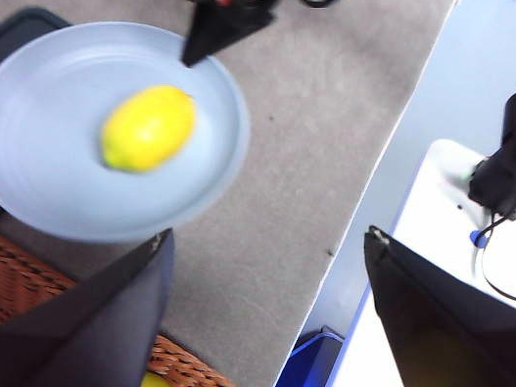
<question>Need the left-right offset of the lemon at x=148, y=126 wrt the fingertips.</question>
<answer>10.1 cm left.</answer>
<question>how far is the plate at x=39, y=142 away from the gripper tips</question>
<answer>31.1 cm.</answer>
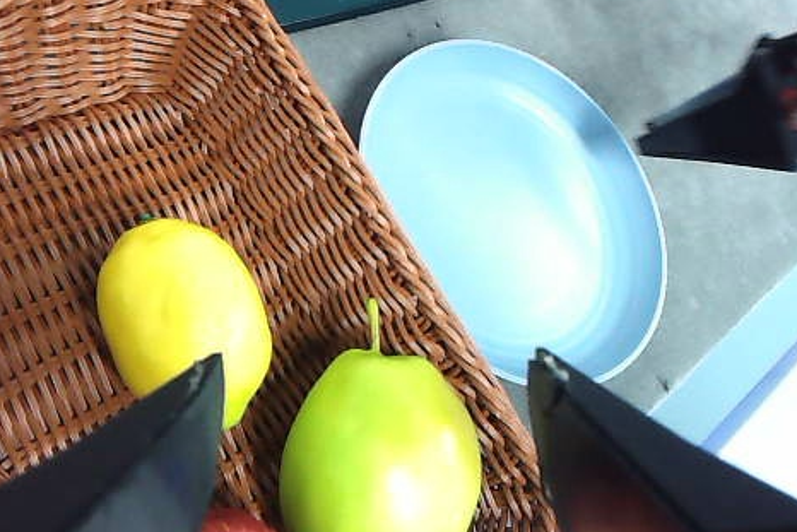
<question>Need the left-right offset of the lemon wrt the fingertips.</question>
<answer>6.7 cm left.</answer>
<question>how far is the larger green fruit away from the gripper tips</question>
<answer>14.2 cm.</answer>
